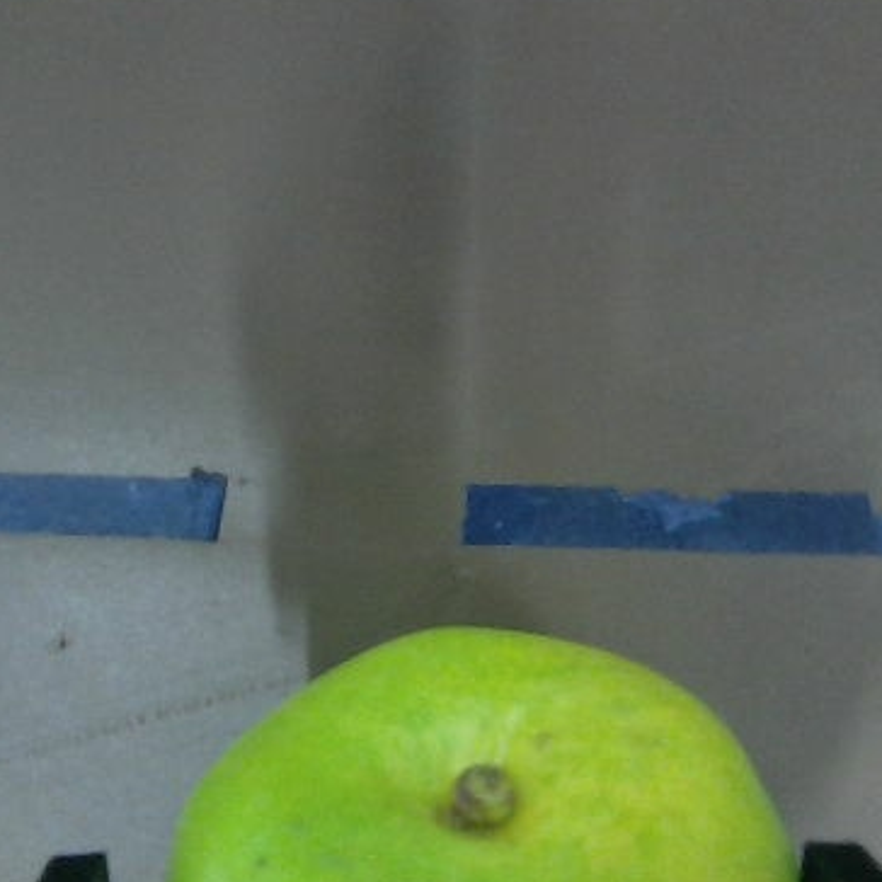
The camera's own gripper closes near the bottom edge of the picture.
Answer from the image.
Exercise: find the lateral displacement from the fingertips to the green apple. In mm, please. -> 3 mm to the right or so.
Which vertical way does the arm shift, in its camera's picture, to aim straight at the green apple? -> Up, toward the green apple.
